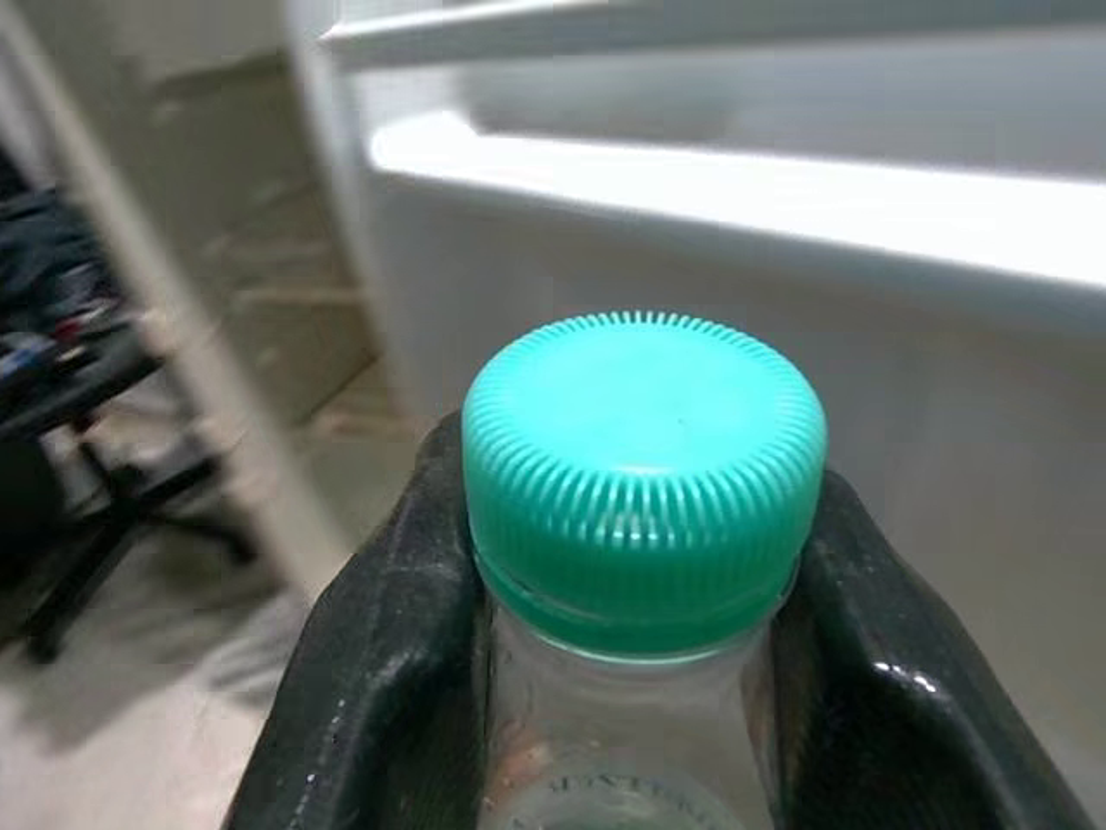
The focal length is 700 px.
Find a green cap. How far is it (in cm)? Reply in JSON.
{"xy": [647, 448], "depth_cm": 5.9}
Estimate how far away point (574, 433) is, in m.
0.06
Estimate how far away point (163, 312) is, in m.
0.68
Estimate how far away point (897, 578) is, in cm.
6.1
